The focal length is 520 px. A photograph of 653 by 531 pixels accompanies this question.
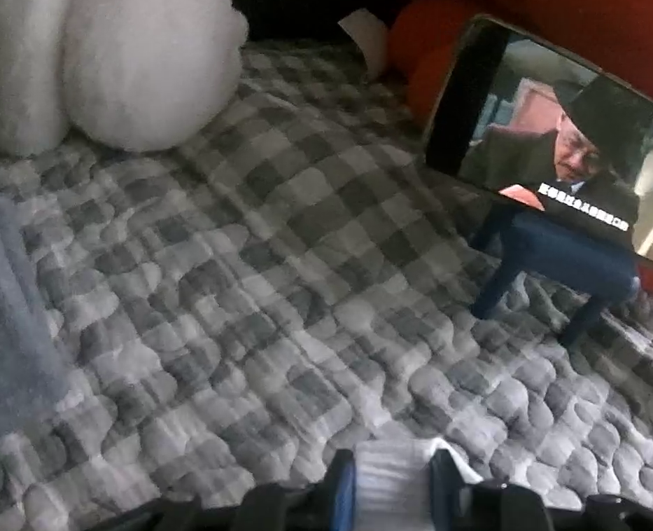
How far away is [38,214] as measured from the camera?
0.230m

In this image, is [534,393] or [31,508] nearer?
[31,508]

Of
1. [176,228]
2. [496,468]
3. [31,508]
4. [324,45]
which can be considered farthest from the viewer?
[324,45]

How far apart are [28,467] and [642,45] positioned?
1.188ft

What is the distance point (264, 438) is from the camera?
180 mm

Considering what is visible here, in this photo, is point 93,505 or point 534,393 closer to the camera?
point 93,505

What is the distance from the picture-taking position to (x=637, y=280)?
0.720 feet

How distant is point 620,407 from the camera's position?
23.3 cm

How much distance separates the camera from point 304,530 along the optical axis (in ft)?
0.292

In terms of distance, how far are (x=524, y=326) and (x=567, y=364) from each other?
31 millimetres

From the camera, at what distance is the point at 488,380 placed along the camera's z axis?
223mm

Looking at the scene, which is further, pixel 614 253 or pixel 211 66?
pixel 211 66

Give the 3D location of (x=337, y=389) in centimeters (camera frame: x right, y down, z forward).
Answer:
(0.4, 4.8, 20.2)

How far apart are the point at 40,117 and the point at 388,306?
0.656ft

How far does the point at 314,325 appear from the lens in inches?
8.73

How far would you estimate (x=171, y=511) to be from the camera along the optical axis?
8.8 cm

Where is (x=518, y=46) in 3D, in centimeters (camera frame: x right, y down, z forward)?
(8.1, -9.9, 20.7)

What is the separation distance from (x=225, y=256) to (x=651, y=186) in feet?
0.678

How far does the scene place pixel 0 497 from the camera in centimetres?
13.8

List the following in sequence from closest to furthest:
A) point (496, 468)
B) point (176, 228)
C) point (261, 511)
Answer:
point (261, 511)
point (496, 468)
point (176, 228)

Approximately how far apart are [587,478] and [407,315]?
0.368 feet

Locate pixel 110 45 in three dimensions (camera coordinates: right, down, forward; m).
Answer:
(-0.102, -0.104, 0.215)

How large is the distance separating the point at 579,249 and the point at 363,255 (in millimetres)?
103
